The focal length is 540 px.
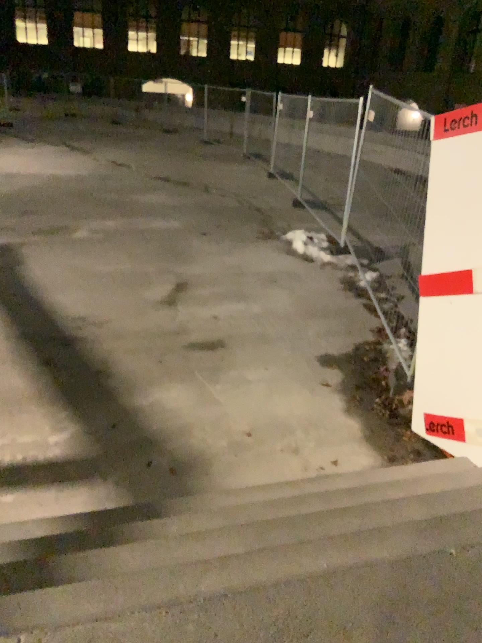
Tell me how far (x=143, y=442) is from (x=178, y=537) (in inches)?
51.2

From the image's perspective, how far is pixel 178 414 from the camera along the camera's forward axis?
384 centimetres

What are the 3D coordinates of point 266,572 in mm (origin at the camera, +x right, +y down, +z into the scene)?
(88, 873, 1824)

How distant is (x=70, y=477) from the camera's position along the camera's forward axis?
125 inches

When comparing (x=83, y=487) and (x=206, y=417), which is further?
(x=206, y=417)

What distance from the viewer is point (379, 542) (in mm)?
1990

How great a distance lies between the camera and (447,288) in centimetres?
345

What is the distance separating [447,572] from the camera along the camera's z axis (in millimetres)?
1726

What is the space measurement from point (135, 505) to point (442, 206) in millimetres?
2540

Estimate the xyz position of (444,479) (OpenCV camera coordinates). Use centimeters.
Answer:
(109, 88, 288)

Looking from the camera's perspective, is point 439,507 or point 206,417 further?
point 206,417

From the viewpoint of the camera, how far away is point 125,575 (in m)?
1.88

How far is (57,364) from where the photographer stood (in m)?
4.27

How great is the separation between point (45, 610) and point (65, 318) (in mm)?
3651

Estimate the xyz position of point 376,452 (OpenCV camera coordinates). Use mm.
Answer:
(899, 906, 3551)

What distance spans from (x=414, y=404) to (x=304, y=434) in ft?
2.58

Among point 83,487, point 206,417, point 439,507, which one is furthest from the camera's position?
point 206,417

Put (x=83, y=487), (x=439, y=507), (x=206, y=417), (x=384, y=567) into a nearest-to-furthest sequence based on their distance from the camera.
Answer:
(x=384, y=567) → (x=439, y=507) → (x=83, y=487) → (x=206, y=417)

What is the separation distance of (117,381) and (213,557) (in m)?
2.34

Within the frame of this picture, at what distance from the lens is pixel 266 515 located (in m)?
2.47

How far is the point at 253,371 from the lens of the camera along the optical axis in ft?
14.6

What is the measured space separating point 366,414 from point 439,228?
1.43m
